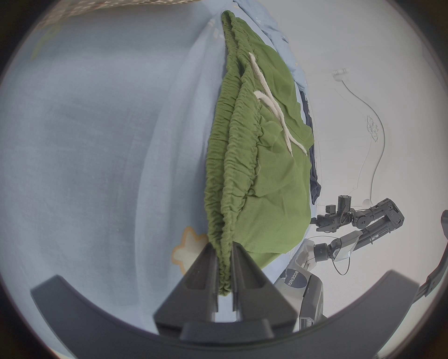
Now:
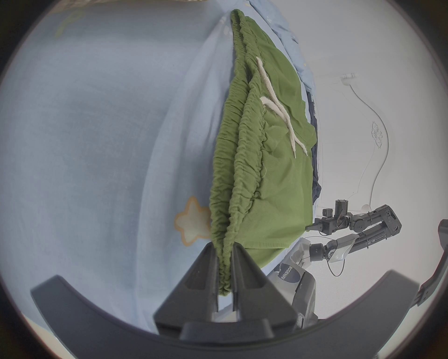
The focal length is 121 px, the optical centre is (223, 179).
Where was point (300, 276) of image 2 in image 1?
[306, 280]
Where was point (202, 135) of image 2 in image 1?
[194, 156]
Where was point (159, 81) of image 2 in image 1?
[139, 98]
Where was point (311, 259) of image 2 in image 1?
[316, 260]
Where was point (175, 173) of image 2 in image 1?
[166, 205]
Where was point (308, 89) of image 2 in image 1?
[301, 88]
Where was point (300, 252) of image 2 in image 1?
[304, 253]
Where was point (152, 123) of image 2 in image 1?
[134, 151]
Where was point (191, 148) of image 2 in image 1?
[182, 173]
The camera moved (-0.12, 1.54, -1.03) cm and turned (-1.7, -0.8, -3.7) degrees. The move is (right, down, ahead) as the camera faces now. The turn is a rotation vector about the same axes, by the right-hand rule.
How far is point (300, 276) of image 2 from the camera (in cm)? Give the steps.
Match in image 1: (306, 280)
Lens distortion: too large to triangulate
Estimated depth ≈ 22.8 cm
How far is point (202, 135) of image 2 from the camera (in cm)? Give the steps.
Match in image 1: (194, 156)
Lens distortion: small
Without the rotation = (194, 156) rotated by (1.7, 0.8, 3.7) degrees = (197, 151)
Shift in y = 151 − 135 = 16 px
Pixels from centre = 151 − 179 = -28 px
Depth = (focal length × move down − pixels from centre × move ahead) / shift = (121 × 1.54 − (-28) × (-1.03)) / 16 = (186.34 − 28.84) / 16 = 157.5 / 16 = 9.8 cm
